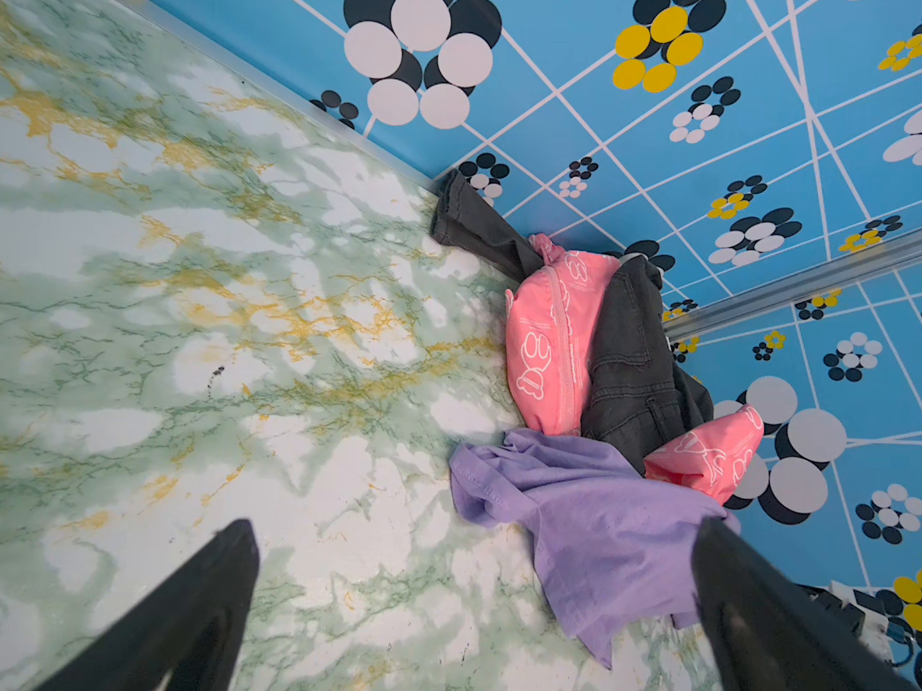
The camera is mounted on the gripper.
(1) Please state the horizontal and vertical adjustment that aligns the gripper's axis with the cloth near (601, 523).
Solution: right by 12.9 centimetres, down by 29.9 centimetres
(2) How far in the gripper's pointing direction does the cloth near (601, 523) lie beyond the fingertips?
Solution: roughly 22.7 centimetres
